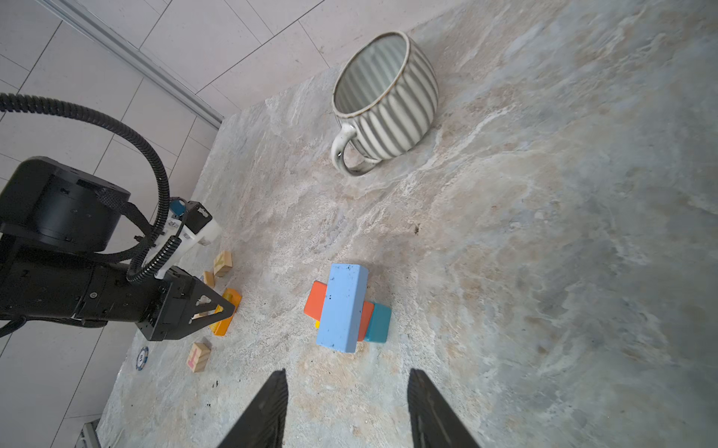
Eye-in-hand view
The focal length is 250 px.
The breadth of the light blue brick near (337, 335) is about 0.030 m.
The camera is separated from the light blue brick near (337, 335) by 0.184 m.
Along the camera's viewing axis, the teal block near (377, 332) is 0.212 m out.
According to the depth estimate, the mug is 0.213 m from the camera.
